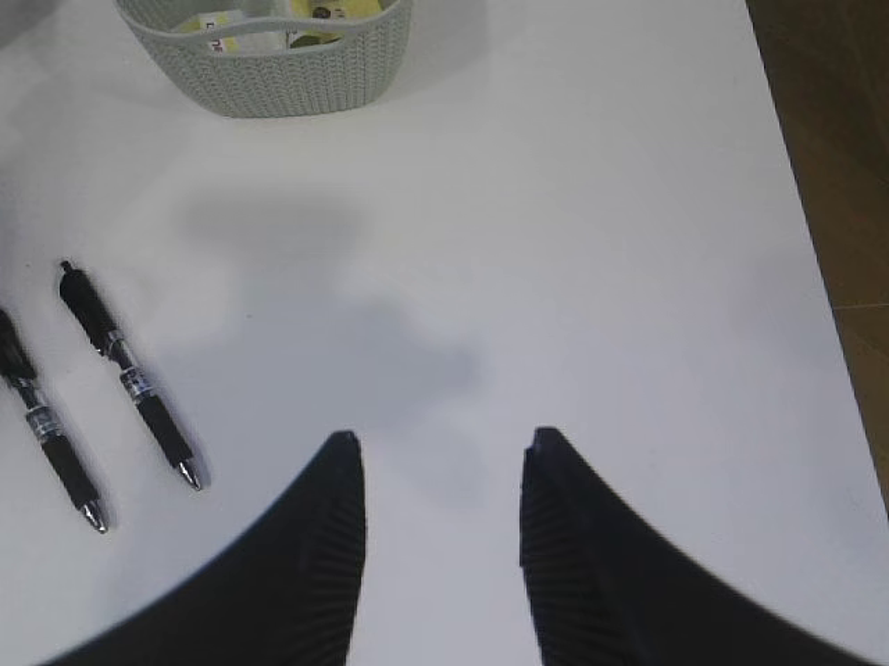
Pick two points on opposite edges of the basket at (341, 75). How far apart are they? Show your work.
Real size ≈ 13.0 cm
Opposite edges: (153, 58), (402, 58)
Size in the image = 402 - 153 = 249 px
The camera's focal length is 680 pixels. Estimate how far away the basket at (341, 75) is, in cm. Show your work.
Distance = focal length · real size / size in the image = 680 · 13.0 / 249 = 35.5 cm
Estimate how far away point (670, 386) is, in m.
0.377
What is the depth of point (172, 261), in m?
0.385
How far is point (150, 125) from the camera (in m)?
0.410
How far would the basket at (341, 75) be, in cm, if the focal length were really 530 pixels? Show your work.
Distance = focal length · real size / size in the image = 530 · 13.0 / 249 = 27.7 cm
